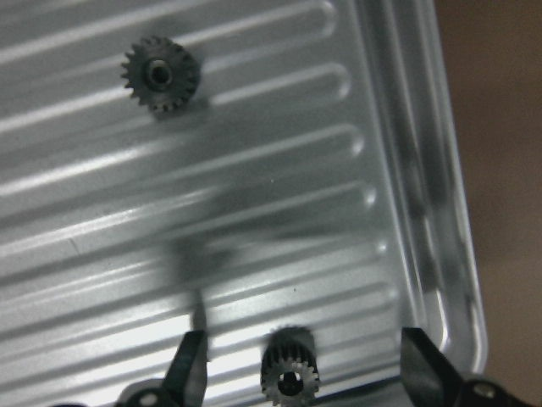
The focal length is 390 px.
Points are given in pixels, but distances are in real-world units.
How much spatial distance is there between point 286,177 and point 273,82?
0.107 feet

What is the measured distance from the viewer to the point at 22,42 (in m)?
0.12

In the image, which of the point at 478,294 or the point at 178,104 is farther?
the point at 478,294

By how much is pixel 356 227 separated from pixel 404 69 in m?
0.06

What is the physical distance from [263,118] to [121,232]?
0.07 metres

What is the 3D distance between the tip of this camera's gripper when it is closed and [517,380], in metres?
0.09

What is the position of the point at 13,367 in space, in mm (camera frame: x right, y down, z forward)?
(-100, 63, 151)

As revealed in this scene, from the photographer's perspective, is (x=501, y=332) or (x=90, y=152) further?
(x=501, y=332)

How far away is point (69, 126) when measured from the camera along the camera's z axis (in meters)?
0.13

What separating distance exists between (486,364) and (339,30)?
0.477 ft

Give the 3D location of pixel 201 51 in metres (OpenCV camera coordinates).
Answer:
(-0.023, -0.050, 0.128)

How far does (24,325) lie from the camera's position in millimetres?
147

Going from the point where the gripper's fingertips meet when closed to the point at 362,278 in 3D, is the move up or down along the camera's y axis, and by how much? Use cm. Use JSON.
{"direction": "up", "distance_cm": 2.9}

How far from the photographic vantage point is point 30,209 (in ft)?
0.45

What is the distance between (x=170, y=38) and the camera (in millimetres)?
127

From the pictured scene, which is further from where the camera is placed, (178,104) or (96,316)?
(96,316)

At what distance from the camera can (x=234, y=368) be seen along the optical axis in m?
0.16

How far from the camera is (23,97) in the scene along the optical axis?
129 millimetres

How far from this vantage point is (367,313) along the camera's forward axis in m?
0.15

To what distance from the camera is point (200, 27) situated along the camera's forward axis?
12.7 centimetres

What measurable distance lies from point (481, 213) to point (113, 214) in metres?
0.14

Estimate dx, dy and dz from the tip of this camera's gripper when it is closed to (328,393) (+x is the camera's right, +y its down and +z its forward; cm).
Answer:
(1.1, 2.0, 0.1)

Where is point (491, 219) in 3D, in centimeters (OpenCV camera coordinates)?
(8.3, 0.6, 14.9)

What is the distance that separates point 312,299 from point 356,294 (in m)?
0.02

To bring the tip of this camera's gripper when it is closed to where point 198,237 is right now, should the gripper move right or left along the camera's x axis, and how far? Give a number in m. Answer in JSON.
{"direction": "left", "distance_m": 0.039}
